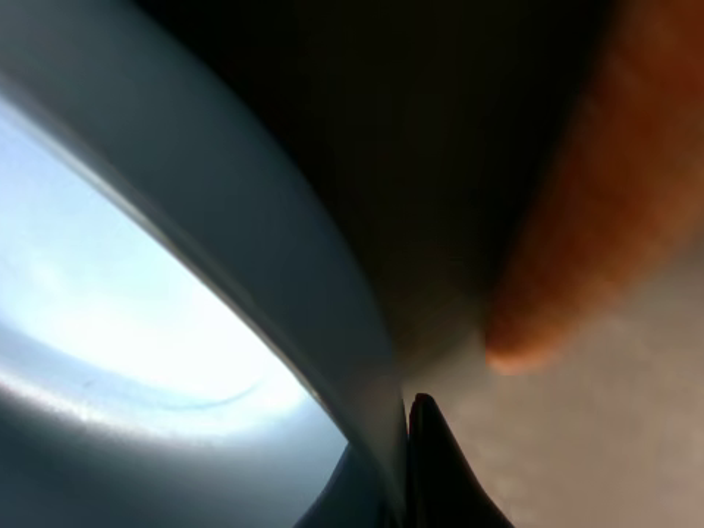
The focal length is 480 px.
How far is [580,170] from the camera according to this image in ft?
0.26

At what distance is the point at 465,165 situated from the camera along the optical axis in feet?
0.28

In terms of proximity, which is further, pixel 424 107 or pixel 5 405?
pixel 5 405

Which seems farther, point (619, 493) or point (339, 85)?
point (619, 493)

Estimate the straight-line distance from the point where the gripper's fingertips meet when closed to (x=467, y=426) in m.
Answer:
0.06

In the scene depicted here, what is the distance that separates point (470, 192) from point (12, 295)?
0.409ft

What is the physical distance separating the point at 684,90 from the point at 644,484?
0.14 metres

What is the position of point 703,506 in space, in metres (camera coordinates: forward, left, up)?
(0.147, -0.116, -0.080)

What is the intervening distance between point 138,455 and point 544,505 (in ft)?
0.47

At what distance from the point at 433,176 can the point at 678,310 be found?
0.201ft

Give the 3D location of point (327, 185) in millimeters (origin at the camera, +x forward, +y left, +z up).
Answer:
(94, 4, 15)

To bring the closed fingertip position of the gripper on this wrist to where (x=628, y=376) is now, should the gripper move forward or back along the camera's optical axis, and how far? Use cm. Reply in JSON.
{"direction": "forward", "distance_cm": 1.9}

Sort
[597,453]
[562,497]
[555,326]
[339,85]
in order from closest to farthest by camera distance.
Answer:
[339,85], [555,326], [597,453], [562,497]

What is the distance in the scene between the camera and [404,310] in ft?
0.37

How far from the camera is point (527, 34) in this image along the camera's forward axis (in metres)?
0.07

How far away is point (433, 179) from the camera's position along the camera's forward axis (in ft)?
0.29

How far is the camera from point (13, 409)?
163mm

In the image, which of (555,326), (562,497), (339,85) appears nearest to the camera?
(339,85)

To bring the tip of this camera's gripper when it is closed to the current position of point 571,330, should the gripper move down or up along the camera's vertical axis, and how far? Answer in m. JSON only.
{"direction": "up", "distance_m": 0.019}

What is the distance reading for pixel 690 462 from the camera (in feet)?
0.44

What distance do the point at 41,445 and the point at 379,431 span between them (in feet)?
0.47

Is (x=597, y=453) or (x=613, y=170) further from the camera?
(x=597, y=453)

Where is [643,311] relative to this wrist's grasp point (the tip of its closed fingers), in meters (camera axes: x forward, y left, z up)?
(0.004, -0.056, 0.024)

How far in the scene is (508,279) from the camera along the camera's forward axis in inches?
3.94

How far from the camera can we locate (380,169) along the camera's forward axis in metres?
0.09

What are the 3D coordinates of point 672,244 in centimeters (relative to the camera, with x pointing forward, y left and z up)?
(8.4, -6.0, 0.4)

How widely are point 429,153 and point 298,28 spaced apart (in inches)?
1.16
